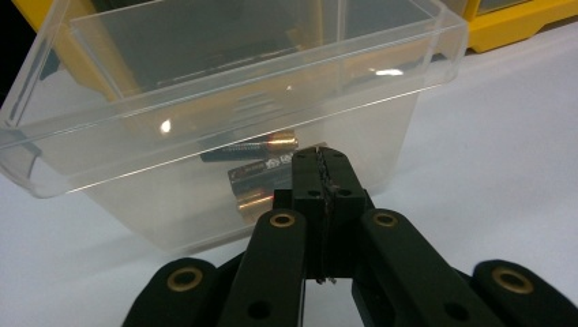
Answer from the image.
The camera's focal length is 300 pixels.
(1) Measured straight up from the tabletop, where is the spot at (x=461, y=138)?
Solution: 0.0 inches
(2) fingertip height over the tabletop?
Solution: 1.7 inches
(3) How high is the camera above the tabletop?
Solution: 5.3 inches
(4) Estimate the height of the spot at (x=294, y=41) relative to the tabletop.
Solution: 1.3 inches
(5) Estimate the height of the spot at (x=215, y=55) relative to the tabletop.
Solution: 1.6 inches
